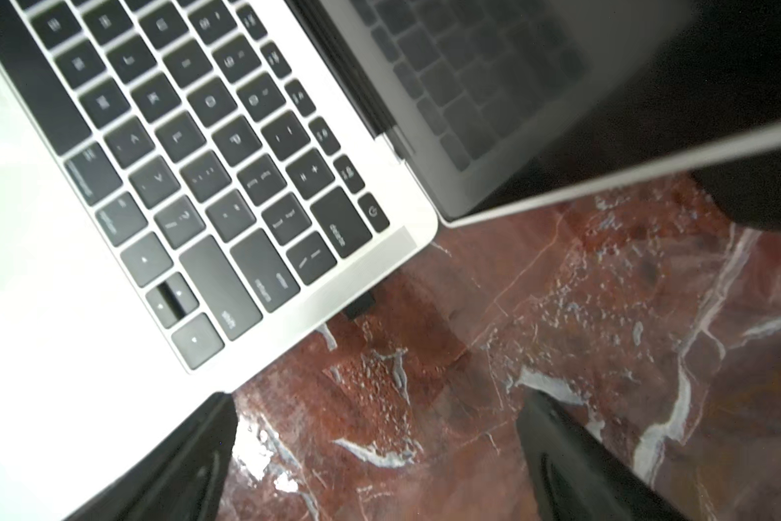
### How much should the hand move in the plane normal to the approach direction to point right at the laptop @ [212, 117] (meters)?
The gripper should go 0.072 m left and 0.060 m up.

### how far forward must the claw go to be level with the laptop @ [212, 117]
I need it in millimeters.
83 mm in the pointing direction.

